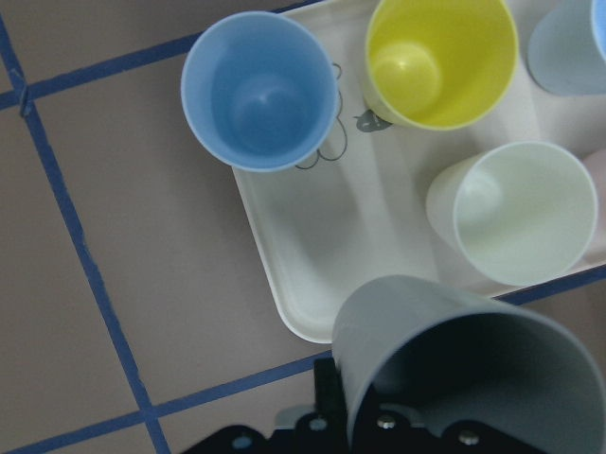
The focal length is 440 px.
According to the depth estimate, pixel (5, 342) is 31 cm from the camera.
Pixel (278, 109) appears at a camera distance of 29 cm.
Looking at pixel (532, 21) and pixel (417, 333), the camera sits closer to pixel (417, 333).
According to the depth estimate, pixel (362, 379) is 13 cm from the camera.
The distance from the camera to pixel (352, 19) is 28 cm.
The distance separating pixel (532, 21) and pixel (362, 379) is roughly 27 cm.
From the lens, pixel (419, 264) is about 31 cm away.
